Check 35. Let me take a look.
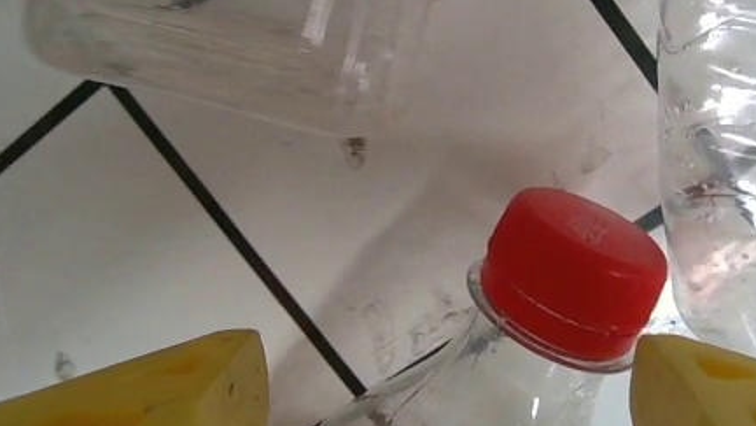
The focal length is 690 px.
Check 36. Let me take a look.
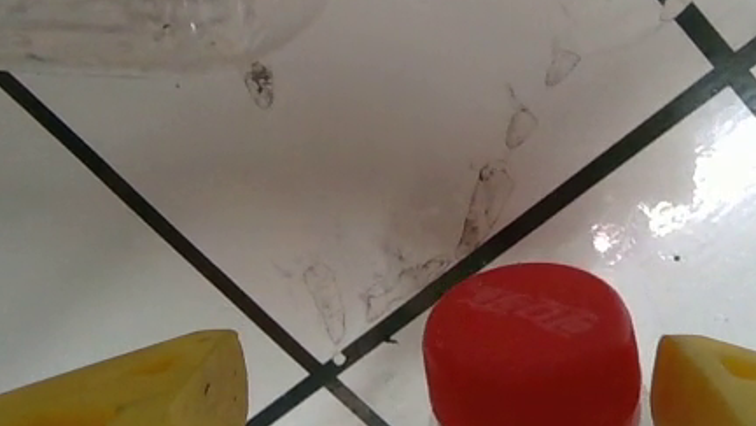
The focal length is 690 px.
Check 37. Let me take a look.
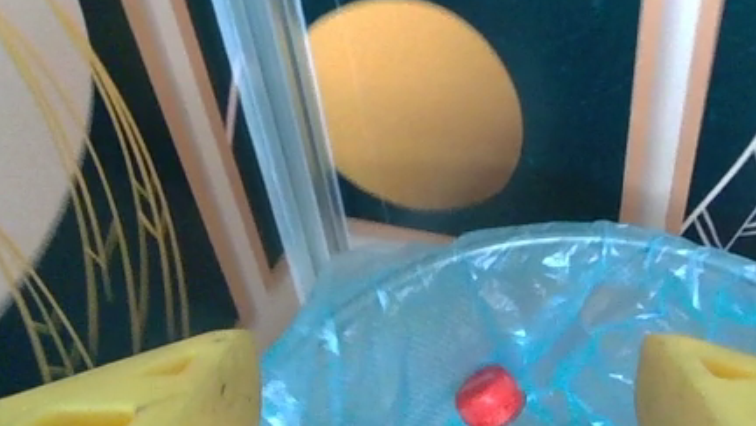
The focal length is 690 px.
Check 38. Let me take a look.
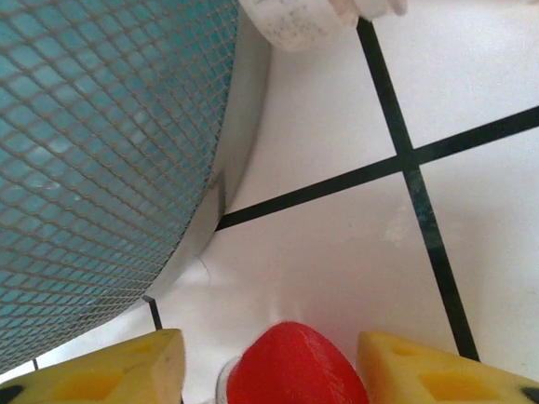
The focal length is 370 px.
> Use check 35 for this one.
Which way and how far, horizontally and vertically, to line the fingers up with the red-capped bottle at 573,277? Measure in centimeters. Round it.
2 right, 0 up
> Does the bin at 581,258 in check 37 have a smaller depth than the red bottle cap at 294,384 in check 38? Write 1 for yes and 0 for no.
0
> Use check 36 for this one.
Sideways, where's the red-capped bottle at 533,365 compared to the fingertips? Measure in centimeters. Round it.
1 right
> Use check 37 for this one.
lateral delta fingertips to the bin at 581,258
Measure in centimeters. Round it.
6 right
